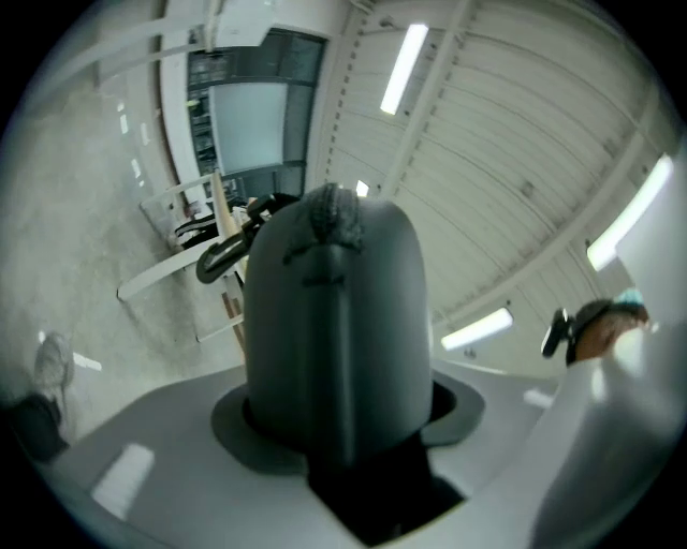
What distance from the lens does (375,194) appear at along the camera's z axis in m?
1.872

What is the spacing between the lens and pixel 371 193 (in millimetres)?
1894

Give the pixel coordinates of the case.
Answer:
[334,322]
